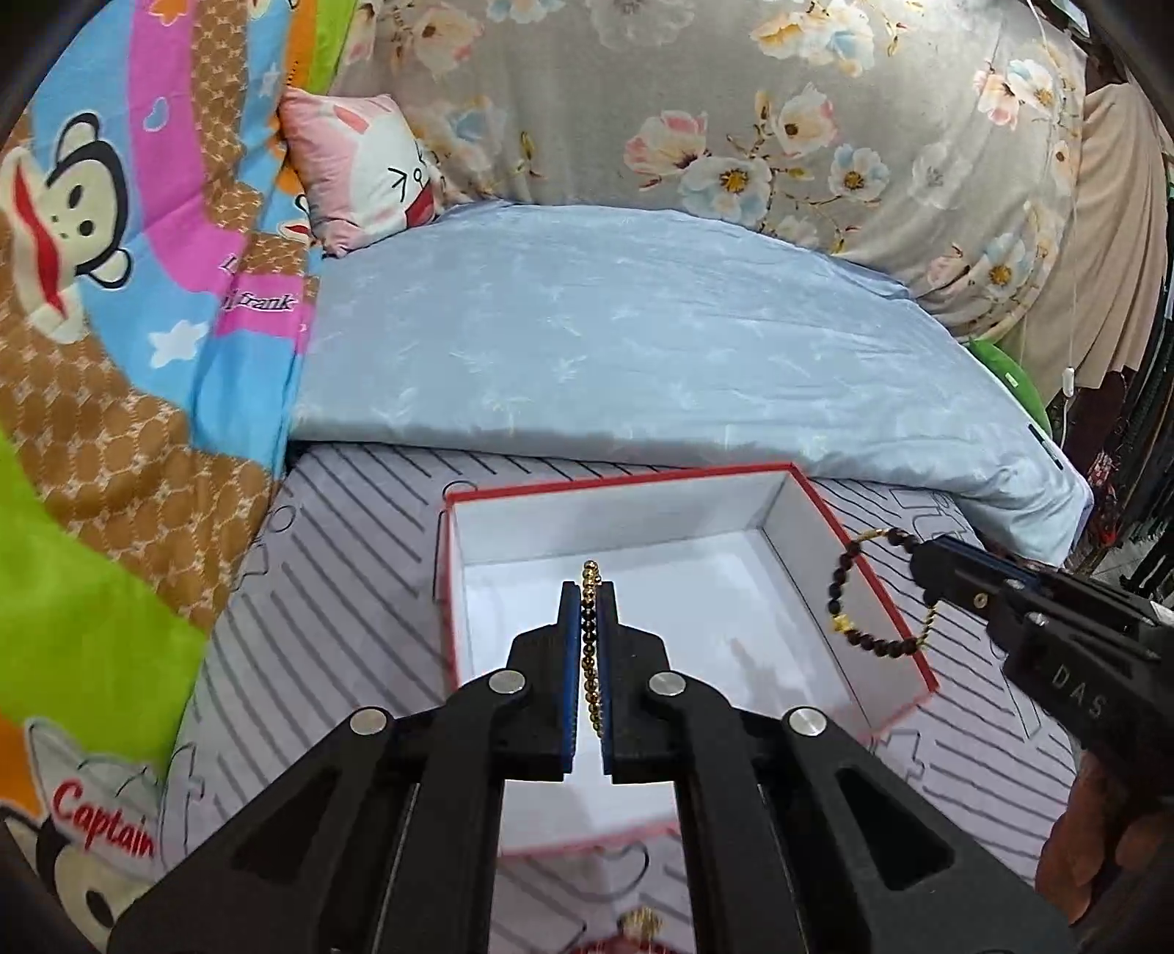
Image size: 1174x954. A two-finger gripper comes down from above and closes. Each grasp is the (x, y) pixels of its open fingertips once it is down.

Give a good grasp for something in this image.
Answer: [[407, 576], [503, 583]]

